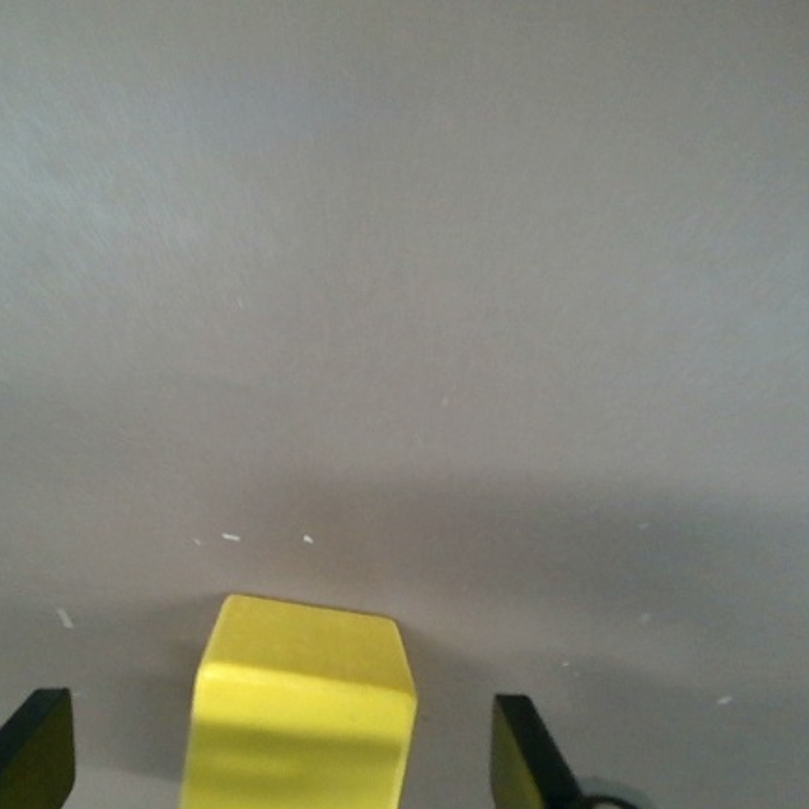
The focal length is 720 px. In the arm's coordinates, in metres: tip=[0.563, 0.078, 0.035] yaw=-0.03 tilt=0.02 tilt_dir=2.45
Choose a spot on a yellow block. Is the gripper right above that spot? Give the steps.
Yellow block: at (304, 688)
Where the gripper would land: (288, 712)
Offset right in the image ≈ 0.004 m
Offset up in the image ≈ 0.007 m
Image right, in the arm's axes = (cos(yaw), sin(yaw)) = (cos(-0.03), sin(-0.03)) = (1.000, -0.030)
Image up, in the arm's axes = (-sin(yaw), cos(yaw)) = (0.030, 1.000)
Move = offset right * image right + offset up * image up = 0.004 * (1.000, -0.030) + 0.007 * (0.030, 1.000) = (0.004, 0.007) m
Target = tip + move = (0.563, 0.078) + (0.004, 0.007) = (0.567, 0.085) m
Distance to move = sqrt(0.004^2 + 0.007^2) = 0.008 m
Lined up (within 0.02 m)? 0.008 < 0.02, so yes
